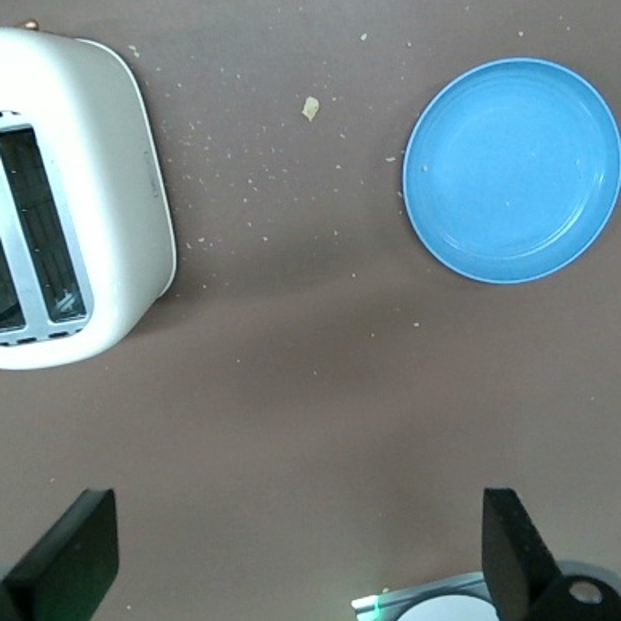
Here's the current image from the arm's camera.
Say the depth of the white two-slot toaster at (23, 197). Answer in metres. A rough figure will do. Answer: about 0.41 metres
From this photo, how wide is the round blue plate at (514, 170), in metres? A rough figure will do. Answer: about 0.20 metres
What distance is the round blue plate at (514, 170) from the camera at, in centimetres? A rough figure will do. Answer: about 57 centimetres
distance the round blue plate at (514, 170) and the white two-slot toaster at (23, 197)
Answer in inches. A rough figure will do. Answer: about 16 inches
